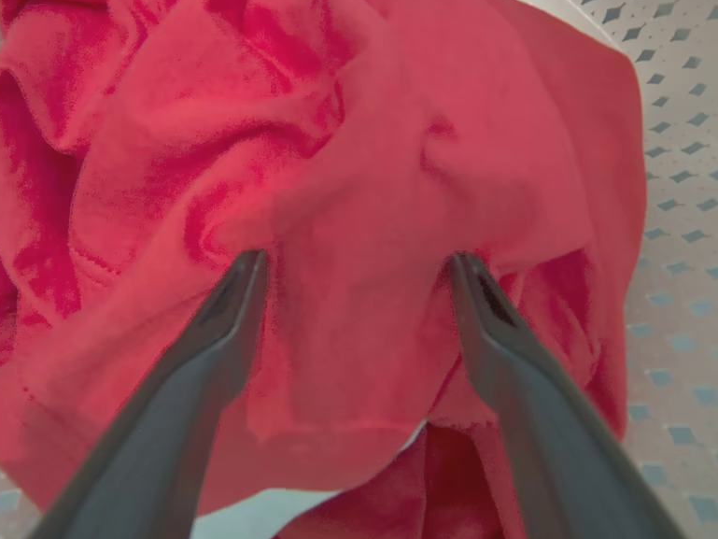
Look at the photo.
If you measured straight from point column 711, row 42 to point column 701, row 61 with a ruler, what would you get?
0.8 cm.

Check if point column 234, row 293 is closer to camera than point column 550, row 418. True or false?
False.

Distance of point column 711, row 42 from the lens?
16.7 cm.

